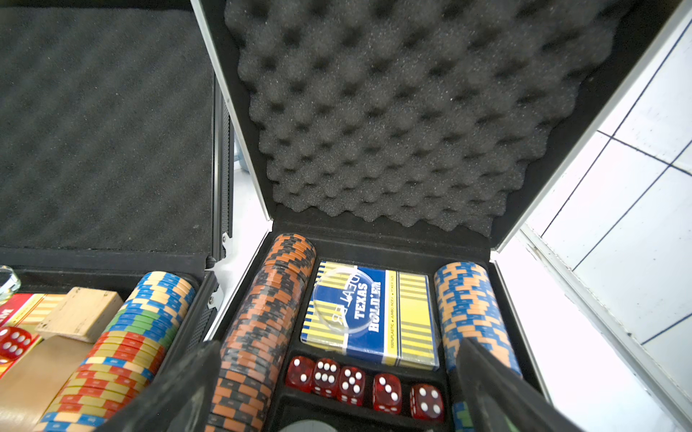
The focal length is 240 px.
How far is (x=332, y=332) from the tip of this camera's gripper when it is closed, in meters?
0.076

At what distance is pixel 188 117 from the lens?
0.677 ft

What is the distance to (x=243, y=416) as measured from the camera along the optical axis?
0.403ft

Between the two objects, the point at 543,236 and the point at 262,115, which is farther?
the point at 543,236

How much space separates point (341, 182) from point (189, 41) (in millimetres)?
173

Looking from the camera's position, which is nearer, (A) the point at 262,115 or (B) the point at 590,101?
(B) the point at 590,101

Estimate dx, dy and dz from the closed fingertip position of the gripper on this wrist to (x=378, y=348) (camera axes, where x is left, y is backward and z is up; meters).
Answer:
(-0.027, -0.065, -0.032)

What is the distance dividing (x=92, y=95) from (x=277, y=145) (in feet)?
0.579

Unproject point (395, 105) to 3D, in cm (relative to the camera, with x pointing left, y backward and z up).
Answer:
(-3.4, -14.3, 6.1)

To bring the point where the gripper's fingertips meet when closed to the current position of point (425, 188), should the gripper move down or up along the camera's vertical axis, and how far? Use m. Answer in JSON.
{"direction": "up", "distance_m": 0.069}

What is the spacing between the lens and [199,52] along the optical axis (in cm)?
20.5

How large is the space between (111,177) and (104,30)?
11.9 cm

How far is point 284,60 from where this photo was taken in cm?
13.9

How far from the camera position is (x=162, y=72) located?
0.677 ft

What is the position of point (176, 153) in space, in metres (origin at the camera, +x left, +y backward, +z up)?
(0.138, -0.207, 0.050)

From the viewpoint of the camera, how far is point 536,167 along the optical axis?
146 mm

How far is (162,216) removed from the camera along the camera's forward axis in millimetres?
206

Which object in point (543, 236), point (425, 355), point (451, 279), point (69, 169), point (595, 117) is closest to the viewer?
point (595, 117)

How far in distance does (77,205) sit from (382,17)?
272mm

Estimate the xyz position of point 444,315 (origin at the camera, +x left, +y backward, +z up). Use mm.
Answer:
(-75, -169, -65)

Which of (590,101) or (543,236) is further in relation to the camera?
(543,236)

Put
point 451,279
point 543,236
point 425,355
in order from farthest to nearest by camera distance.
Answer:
point 543,236, point 451,279, point 425,355

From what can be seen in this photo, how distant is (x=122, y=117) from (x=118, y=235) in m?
0.094

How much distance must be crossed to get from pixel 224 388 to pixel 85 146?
225 millimetres

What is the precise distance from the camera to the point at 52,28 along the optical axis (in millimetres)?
209

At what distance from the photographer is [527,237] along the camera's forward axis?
1.068 feet

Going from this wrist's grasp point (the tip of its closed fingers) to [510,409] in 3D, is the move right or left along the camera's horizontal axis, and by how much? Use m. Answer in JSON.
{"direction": "right", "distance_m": 0.048}
